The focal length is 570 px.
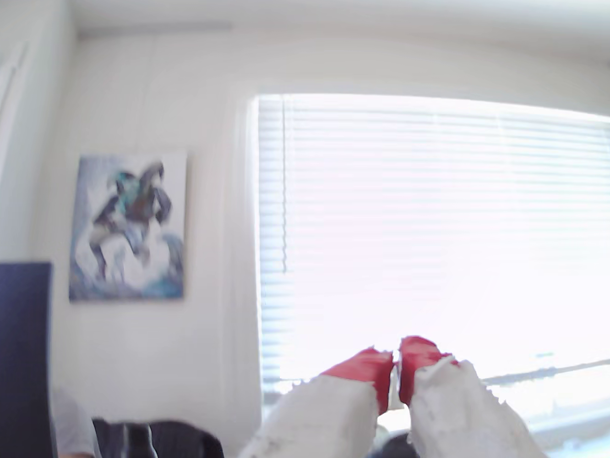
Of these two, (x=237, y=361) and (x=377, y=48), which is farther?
(x=377, y=48)

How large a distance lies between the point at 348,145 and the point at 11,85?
3.523ft

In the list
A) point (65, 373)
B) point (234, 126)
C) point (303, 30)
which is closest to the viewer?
point (65, 373)

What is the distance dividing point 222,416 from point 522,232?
105.3 centimetres

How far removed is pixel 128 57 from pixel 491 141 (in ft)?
4.14

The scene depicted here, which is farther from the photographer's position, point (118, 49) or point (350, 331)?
point (118, 49)

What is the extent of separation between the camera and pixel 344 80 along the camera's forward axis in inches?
70.62

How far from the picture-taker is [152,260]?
4.946 ft

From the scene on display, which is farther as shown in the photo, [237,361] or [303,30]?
[303,30]

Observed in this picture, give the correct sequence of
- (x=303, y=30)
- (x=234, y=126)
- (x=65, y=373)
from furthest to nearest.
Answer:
(x=303, y=30), (x=234, y=126), (x=65, y=373)

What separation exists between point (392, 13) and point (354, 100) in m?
0.35

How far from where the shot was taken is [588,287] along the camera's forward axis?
162.3cm

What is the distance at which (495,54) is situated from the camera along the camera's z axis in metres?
1.92

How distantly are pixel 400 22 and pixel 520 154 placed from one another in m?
0.62

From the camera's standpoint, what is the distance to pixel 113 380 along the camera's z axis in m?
1.37

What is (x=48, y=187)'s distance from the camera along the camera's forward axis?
154.7 cm

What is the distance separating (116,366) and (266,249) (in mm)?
537

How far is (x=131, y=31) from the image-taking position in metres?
1.80

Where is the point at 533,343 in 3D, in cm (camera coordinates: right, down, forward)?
(67.5, 34.1, 154.6)

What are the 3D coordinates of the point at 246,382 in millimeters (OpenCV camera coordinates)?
(-157, 396, 1420)

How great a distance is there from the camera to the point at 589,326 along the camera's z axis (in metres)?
1.58

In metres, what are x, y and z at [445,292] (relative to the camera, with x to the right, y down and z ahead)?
(0.401, 0.181, 1.577)

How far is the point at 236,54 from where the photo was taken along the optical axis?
1799mm
